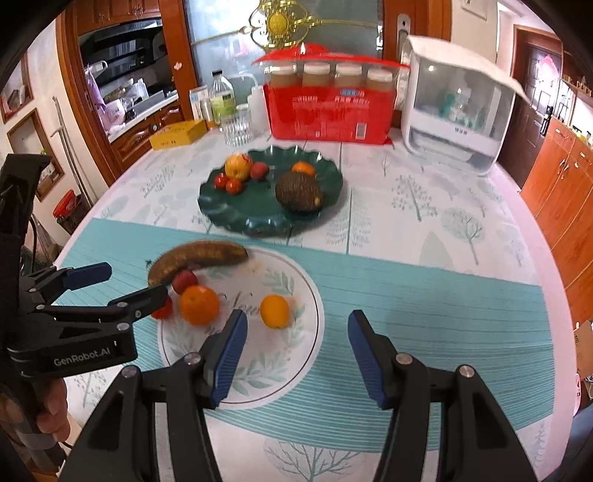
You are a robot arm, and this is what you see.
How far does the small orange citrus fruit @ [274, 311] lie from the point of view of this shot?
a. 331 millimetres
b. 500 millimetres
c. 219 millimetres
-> c
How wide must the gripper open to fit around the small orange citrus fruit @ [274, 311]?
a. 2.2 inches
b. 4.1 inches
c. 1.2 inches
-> c
